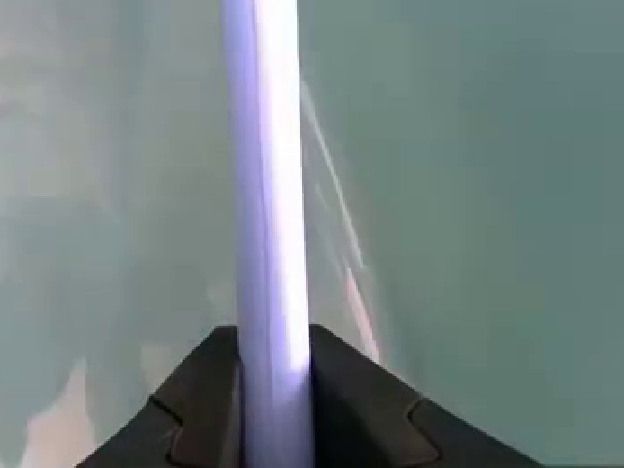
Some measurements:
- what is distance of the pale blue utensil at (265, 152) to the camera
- 8.9cm
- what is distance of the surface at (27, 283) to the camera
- 17.1cm
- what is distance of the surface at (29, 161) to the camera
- 17.1cm
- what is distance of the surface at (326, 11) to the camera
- 20.0cm
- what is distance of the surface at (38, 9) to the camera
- 17.3cm
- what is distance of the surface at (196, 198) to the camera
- 19.4cm
